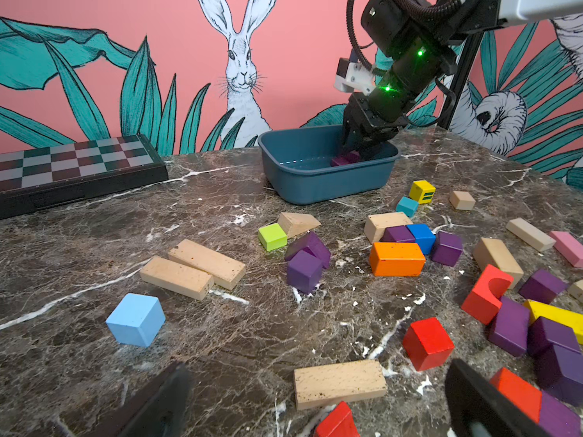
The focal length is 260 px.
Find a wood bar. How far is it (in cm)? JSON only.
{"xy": [339, 383], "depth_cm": 21.3}
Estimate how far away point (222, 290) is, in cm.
28.7
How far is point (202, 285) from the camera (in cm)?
27.1
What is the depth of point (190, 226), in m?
0.362
